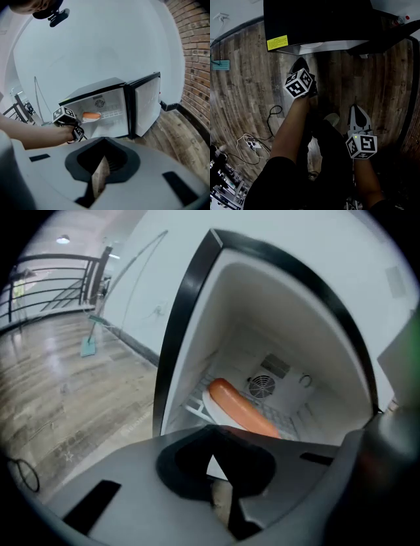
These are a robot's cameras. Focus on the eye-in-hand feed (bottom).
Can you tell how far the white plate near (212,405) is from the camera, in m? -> approximately 0.18m
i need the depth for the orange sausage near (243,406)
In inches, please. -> approximately 7in
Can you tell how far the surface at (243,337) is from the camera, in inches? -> approximately 10in
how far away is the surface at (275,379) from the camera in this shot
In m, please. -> approximately 0.27m
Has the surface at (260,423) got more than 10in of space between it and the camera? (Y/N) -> N
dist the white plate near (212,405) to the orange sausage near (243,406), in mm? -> approximately 56mm
